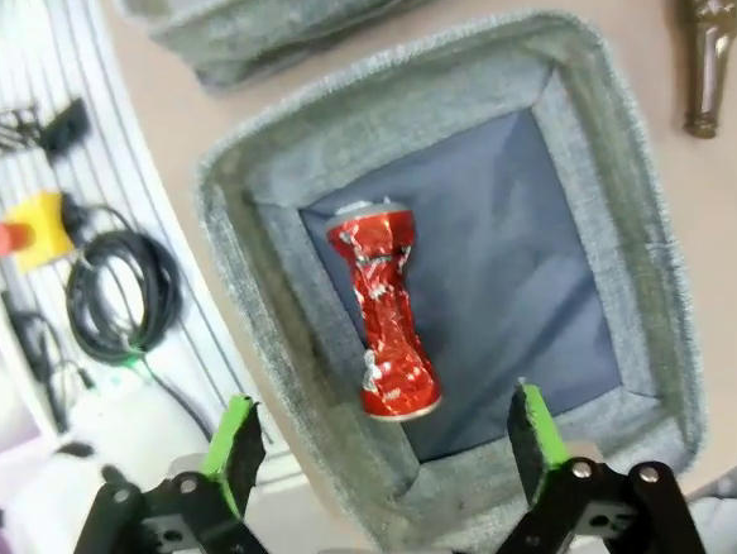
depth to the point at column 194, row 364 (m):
0.474
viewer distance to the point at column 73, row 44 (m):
0.435
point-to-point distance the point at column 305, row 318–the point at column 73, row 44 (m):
0.474
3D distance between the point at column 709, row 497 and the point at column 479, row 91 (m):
1.648
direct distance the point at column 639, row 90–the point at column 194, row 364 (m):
0.490
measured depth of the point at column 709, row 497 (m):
1.121
